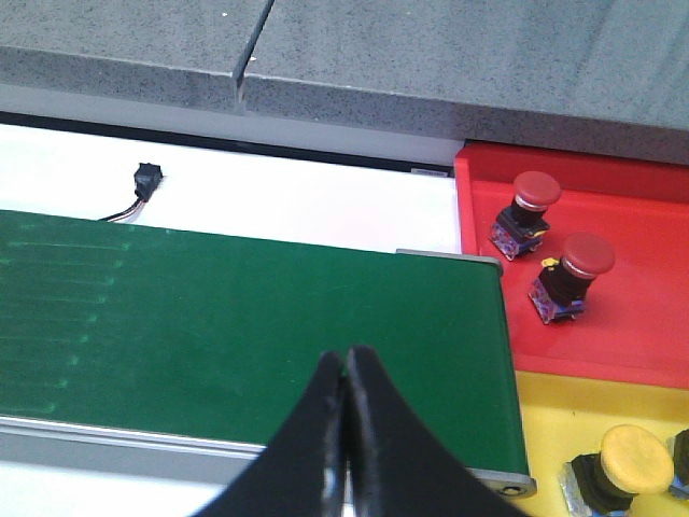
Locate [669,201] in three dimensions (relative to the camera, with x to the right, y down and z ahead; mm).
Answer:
(327, -46, 542)

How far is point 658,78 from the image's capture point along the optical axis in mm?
531

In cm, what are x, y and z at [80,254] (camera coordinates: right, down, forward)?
(-18.5, 0.5, 36.6)

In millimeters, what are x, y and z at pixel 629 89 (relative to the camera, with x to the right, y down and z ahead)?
(271, -151, 513)

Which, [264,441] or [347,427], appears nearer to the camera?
[347,427]

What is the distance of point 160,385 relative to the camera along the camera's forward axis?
309 mm

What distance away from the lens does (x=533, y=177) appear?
0.44m

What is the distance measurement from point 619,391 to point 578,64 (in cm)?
33.6

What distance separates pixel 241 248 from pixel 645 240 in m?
0.38

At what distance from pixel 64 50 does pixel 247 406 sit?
0.39 m

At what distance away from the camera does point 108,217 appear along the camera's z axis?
48.3 centimetres

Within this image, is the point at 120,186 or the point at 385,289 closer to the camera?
the point at 385,289

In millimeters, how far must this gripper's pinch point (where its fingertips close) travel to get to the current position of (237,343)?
226

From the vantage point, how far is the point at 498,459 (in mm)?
294

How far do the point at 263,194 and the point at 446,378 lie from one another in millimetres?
277

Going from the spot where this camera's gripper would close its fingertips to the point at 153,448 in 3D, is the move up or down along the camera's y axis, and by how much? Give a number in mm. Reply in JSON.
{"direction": "down", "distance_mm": 81}

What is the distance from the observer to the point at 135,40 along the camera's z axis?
1.667ft

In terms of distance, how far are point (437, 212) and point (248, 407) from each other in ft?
0.95

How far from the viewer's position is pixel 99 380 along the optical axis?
0.31m

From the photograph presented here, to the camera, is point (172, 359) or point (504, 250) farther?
point (504, 250)

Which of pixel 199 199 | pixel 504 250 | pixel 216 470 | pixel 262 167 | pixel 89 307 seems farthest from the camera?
pixel 262 167

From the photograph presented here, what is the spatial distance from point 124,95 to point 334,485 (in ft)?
1.72

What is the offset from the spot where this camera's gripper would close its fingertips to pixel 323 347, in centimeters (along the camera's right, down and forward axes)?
(-1.6, 3.2, 21.6)

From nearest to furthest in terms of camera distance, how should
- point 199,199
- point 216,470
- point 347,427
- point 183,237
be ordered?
point 347,427 → point 216,470 → point 183,237 → point 199,199

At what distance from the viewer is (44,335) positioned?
32.5 cm

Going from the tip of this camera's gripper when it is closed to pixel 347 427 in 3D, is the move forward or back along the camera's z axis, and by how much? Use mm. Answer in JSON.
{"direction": "back", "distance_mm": 28}

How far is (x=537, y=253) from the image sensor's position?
0.48 meters
